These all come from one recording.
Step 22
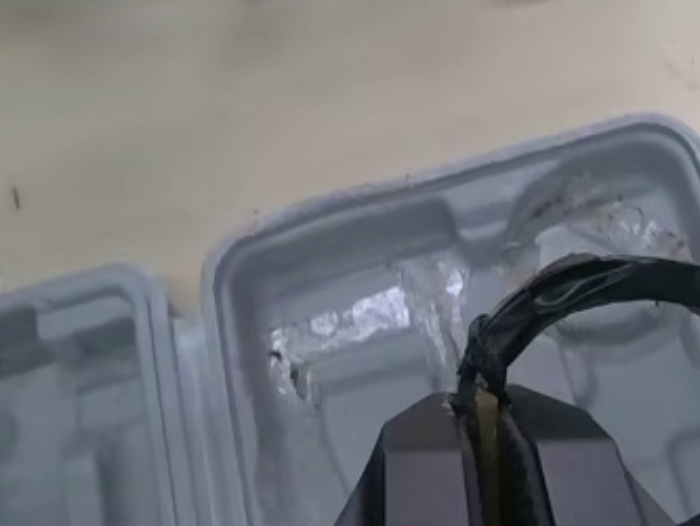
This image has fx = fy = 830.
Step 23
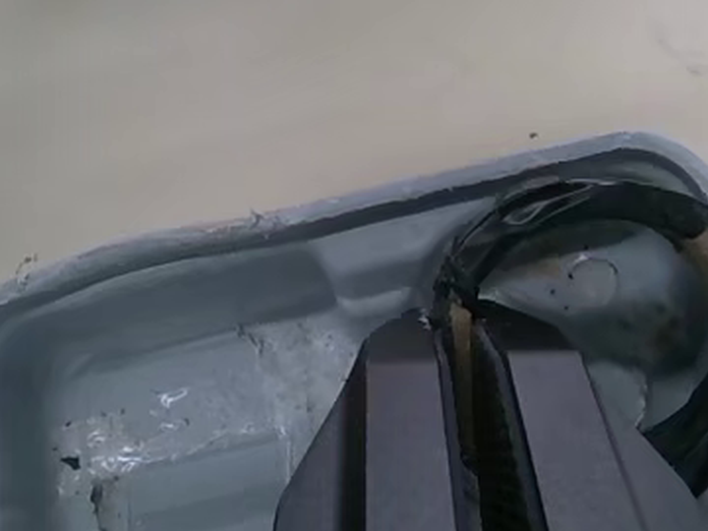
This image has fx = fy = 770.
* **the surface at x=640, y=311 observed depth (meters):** 0.11
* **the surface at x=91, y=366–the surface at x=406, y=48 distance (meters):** 0.08
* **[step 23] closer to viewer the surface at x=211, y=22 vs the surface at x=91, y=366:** surface at x=91, y=366
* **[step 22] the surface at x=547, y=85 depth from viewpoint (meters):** 0.22
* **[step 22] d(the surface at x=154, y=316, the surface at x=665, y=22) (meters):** 0.15
